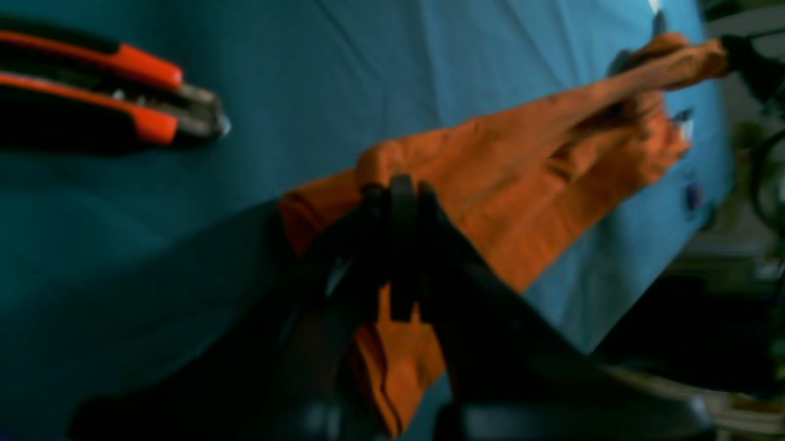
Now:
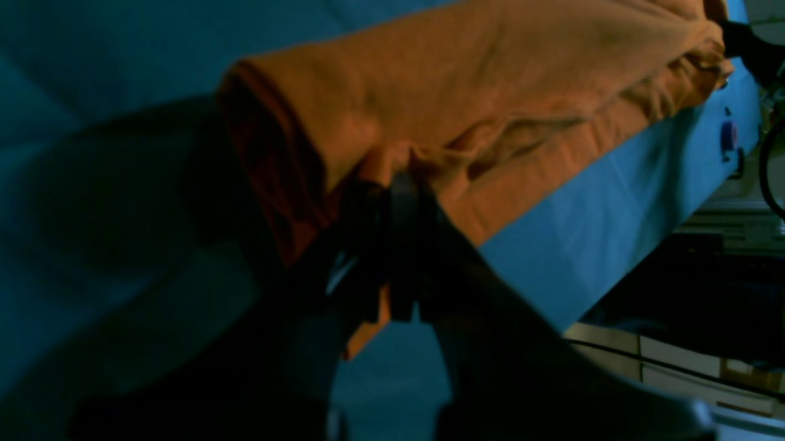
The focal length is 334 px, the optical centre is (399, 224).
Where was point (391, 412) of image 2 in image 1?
out of view
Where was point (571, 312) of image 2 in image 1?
hidden
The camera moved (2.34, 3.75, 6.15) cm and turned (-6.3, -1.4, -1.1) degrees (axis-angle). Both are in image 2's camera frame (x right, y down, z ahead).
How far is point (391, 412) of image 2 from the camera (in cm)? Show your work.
In image 1: out of view, so can't triangulate
Estimated depth ~ 16.3 cm
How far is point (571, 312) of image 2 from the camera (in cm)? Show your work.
In image 1: hidden, so can't triangulate
Estimated depth ~ 25.7 cm
